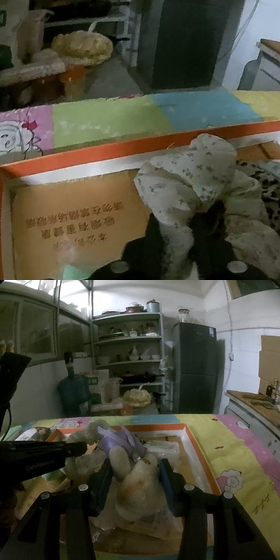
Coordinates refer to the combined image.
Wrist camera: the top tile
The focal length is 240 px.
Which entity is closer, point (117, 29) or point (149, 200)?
point (149, 200)

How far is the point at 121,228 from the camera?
0.545 feet

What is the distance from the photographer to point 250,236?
0.108 m

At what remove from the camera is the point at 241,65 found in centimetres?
190.3

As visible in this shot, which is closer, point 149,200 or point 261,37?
point 149,200

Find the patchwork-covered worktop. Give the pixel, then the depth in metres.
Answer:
(112, 122), 0.272 metres

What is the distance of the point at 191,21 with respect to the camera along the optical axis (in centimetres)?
167.0

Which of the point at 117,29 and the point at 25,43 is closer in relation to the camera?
the point at 25,43

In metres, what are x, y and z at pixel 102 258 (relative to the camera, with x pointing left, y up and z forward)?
(0.028, -0.078, 0.147)

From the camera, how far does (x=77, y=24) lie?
5.331 feet

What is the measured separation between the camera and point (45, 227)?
0.530 ft

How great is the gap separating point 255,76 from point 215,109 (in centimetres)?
102.5

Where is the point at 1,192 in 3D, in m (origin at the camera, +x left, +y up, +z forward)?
(0.106, -0.037, 0.158)

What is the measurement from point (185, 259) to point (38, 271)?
10.6cm

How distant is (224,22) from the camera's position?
1770 mm

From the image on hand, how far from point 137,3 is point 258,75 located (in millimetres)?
1222

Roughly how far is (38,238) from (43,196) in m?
0.037

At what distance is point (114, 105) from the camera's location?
29.9 cm
